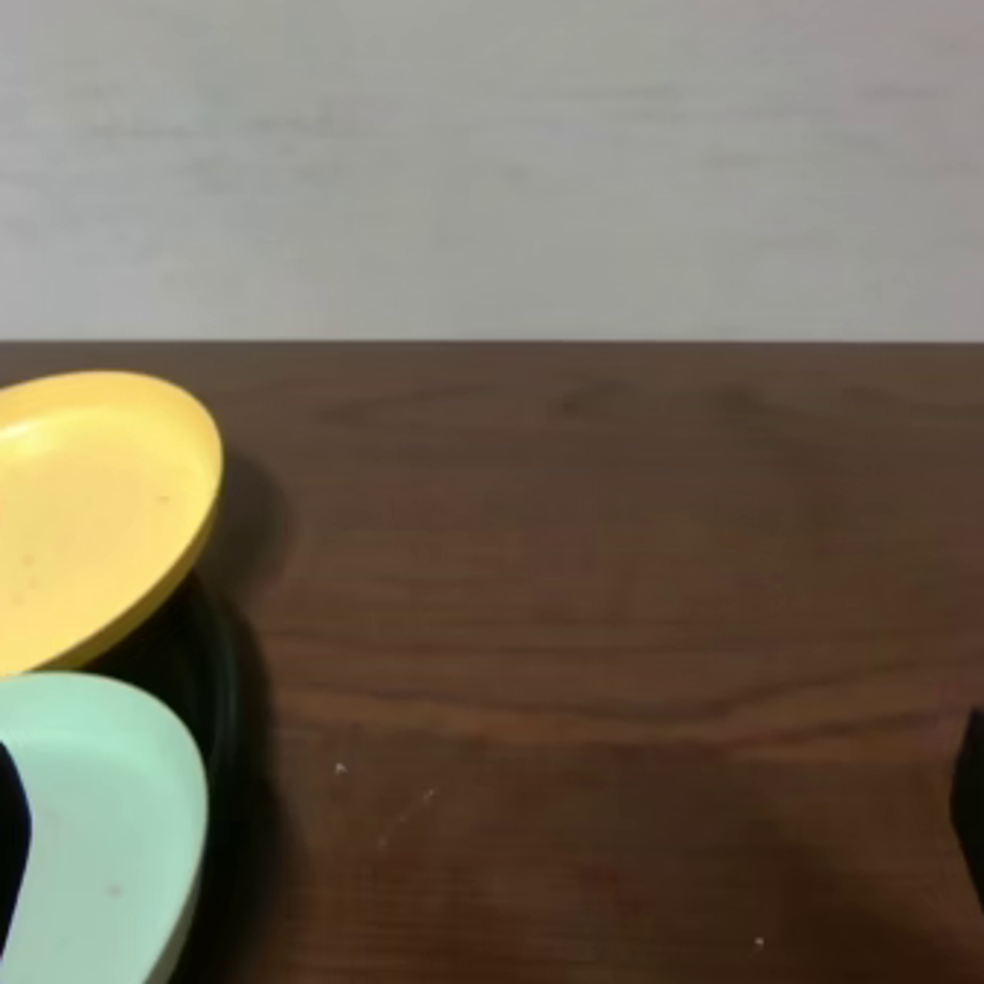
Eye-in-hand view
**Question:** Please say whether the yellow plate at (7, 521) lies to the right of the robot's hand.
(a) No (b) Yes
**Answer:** (a)

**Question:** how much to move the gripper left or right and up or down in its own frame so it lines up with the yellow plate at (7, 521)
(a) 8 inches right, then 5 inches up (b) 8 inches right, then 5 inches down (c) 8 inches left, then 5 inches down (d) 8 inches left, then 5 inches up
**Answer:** (c)

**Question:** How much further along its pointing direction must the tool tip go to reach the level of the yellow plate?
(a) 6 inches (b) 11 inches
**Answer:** (b)

